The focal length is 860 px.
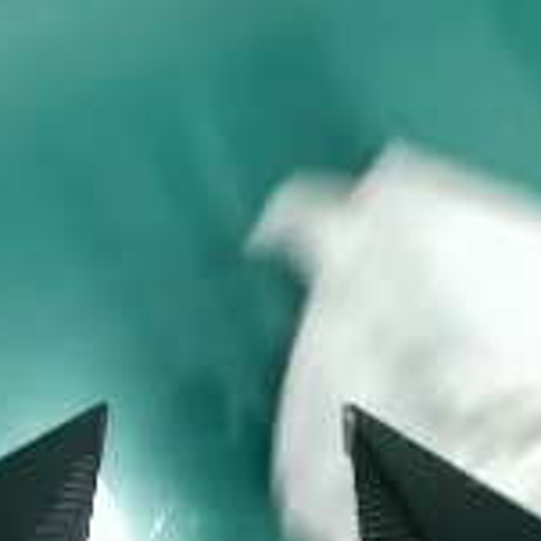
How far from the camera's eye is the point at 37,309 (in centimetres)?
38.9

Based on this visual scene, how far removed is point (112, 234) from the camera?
0.396 m

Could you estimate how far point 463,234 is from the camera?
15.91 inches

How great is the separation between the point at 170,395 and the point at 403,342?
10.8 cm

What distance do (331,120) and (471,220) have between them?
0.081 metres

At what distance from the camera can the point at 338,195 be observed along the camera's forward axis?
0.408 meters

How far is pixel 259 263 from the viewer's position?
39.5 cm

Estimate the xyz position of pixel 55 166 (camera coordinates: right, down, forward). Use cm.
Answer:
(-10.1, -4.9, 40.1)

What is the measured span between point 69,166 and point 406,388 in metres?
0.186

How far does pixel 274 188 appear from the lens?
405mm

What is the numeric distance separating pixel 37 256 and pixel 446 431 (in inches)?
7.91

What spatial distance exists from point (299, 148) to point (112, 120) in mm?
89

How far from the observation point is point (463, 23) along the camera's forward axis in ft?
1.413

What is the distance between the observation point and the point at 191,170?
40.5cm

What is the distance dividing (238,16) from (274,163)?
0.254 ft

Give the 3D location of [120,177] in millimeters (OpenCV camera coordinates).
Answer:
(-70, -44, 402)

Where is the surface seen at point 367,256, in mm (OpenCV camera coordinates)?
(45, -7, 400)

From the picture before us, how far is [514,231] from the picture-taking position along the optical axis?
406 millimetres
